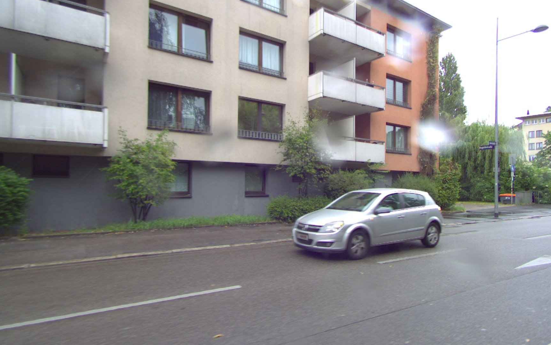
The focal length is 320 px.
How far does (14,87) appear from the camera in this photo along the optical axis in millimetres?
9870

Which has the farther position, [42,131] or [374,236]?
[42,131]

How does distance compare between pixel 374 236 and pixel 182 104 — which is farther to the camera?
pixel 182 104

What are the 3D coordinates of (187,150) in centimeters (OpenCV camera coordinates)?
(-327, -77, 1186)

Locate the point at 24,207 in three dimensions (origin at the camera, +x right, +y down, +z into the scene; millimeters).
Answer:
(-6707, 904, 8473)

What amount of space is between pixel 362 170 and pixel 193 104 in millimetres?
8256

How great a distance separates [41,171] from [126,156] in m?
2.54

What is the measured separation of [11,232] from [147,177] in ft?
12.9

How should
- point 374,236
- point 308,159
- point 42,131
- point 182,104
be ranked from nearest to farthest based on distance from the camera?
1. point 374,236
2. point 42,131
3. point 182,104
4. point 308,159

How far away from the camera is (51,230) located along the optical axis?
29.9 ft

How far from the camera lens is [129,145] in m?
10.1

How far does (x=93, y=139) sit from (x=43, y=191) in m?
2.38

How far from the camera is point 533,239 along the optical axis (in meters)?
8.49

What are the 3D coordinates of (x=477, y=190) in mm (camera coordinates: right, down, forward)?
(18196, 1558, 28206)

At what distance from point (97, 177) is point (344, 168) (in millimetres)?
10146

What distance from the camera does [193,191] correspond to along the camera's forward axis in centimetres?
1234

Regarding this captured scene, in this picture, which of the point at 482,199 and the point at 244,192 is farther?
the point at 482,199

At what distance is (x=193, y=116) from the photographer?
12.6 meters

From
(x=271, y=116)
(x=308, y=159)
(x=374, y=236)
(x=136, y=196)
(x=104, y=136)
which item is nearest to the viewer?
(x=374, y=236)

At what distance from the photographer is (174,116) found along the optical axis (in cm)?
1197

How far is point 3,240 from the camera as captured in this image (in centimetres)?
799

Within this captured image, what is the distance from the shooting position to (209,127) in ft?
40.6

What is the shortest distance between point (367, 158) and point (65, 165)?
1267 cm
